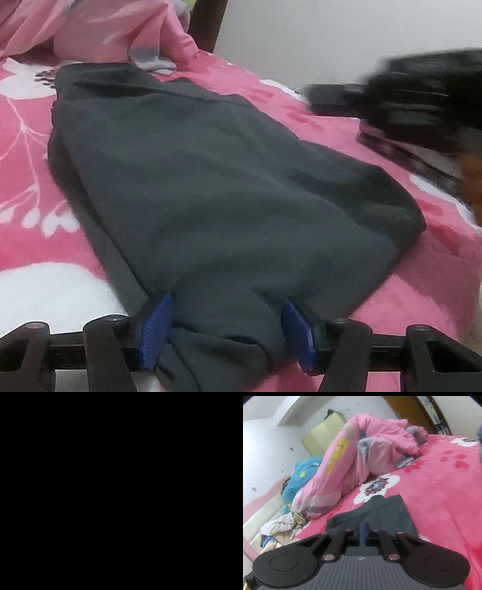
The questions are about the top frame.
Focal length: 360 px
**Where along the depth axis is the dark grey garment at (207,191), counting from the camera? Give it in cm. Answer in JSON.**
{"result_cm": 16.7}

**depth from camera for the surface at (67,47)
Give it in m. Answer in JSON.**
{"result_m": 0.499}

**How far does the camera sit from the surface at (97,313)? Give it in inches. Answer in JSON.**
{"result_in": 5.1}

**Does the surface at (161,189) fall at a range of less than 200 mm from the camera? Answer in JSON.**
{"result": true}

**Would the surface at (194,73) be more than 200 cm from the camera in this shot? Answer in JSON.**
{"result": false}

